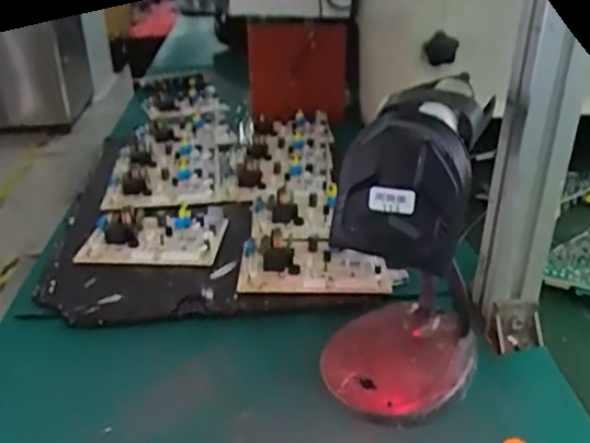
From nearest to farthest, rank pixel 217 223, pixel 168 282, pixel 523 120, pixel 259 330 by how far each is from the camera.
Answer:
pixel 523 120
pixel 259 330
pixel 168 282
pixel 217 223

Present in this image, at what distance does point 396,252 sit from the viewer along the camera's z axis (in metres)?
0.356

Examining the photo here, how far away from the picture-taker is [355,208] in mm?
359

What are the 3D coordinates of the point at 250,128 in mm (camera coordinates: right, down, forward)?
(-69, -145, 976)

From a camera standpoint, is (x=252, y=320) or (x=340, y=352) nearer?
(x=340, y=352)

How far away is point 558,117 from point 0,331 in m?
0.482

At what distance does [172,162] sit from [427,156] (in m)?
0.543

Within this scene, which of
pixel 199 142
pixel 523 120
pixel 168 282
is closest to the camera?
pixel 523 120

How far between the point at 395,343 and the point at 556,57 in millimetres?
237

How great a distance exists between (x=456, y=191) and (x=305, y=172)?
474 mm

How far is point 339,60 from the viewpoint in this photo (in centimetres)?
101.3

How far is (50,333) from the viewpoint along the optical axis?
52.9 centimetres

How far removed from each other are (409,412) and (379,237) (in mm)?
147

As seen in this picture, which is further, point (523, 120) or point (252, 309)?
point (252, 309)

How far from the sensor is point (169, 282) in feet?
1.907

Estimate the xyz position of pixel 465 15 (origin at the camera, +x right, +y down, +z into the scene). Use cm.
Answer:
(17.7, -21.3, 64.8)

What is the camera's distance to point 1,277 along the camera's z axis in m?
1.942

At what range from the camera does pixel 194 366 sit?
0.472 m

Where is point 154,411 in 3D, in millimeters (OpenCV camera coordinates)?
(-103, 140, 459)

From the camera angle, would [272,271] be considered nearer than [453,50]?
Yes

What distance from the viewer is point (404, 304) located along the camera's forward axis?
0.537 m

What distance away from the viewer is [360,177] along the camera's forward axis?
0.354 meters

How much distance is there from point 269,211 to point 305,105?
36.8 cm
